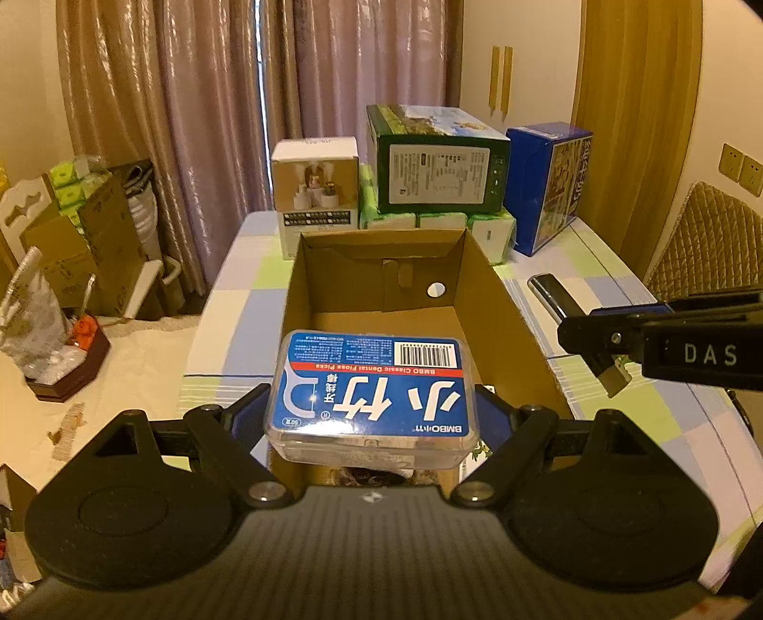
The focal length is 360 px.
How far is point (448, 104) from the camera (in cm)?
136.0
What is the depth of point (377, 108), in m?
0.62
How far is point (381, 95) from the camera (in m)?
1.29
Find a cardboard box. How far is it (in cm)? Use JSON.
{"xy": [314, 170], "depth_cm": 51.0}
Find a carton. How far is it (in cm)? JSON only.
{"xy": [109, 250], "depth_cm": 91.8}
